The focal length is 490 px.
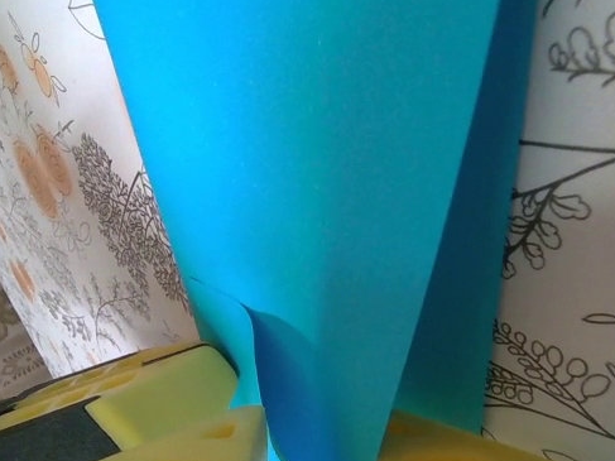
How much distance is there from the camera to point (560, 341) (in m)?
0.065

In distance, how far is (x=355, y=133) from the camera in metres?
0.073

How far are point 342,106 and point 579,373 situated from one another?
4.9 centimetres

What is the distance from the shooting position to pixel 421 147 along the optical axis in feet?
0.214

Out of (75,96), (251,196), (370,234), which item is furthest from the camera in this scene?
(75,96)

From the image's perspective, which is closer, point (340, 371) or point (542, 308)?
point (542, 308)

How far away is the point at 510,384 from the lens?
74 mm

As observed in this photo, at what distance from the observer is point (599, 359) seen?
0.062 meters

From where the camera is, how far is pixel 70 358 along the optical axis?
0.389m

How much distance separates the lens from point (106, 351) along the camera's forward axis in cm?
27.5

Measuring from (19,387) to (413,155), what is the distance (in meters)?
0.690

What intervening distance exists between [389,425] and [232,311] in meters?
0.060

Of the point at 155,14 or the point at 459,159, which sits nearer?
the point at 459,159

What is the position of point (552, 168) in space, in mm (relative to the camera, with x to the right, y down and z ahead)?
(28, -7, 57)

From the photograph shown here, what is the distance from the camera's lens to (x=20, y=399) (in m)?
0.149

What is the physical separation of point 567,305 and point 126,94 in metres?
0.106

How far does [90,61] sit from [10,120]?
0.369ft

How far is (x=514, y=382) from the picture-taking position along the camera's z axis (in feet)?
0.242

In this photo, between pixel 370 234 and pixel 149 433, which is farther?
pixel 149 433

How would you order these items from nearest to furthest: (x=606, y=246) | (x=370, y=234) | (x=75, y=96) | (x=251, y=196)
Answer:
(x=606, y=246) → (x=370, y=234) → (x=251, y=196) → (x=75, y=96)

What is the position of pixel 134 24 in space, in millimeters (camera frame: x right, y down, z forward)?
(-37, -44, 104)

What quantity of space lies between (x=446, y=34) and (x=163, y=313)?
0.148 meters

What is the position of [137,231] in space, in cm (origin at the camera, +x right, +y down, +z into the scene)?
(-5.6, 0.0, 16.1)
